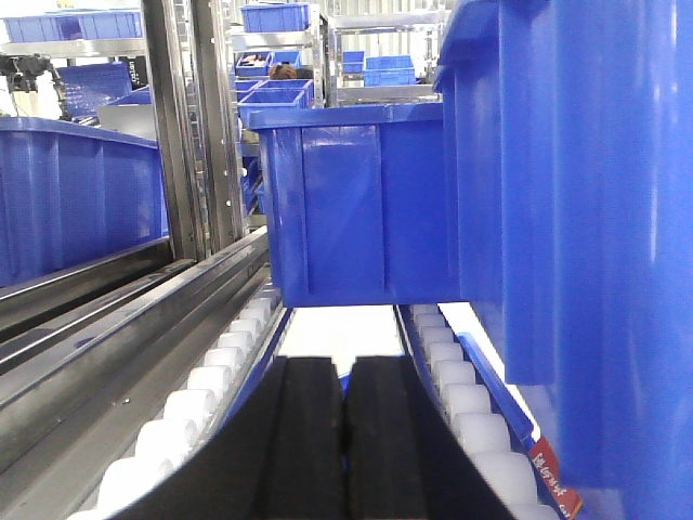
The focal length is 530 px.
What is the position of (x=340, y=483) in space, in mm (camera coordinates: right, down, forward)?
(1, 32, 70)

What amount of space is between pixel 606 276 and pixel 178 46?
2.553 feet

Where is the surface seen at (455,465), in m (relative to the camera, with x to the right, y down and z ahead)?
(0.017, 0.032, 0.074)

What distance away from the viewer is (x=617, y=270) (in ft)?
0.492

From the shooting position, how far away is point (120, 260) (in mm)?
698

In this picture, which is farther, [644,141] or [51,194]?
[51,194]

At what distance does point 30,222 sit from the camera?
1.852 ft

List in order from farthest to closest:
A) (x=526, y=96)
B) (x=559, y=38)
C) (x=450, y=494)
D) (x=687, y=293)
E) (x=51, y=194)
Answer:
(x=51, y=194), (x=526, y=96), (x=559, y=38), (x=687, y=293), (x=450, y=494)

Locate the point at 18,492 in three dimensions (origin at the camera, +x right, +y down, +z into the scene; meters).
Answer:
(-0.157, 0.128, 0.267)

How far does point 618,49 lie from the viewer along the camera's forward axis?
0.448ft

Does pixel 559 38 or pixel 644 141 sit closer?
pixel 644 141

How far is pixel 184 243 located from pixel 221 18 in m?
0.371

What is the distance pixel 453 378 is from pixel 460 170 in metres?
0.141

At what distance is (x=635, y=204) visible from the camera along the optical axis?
5.43 inches

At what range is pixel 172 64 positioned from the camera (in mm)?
801

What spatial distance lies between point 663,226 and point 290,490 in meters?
0.111

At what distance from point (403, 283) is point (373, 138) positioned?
0.446 ft

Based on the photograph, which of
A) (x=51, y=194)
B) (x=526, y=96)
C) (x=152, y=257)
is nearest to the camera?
(x=526, y=96)

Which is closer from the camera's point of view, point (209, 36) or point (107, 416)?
point (107, 416)

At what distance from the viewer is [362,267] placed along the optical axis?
50.0 cm

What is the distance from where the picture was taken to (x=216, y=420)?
350mm

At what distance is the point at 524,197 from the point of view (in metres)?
0.214

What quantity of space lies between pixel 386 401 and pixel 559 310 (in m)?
0.105
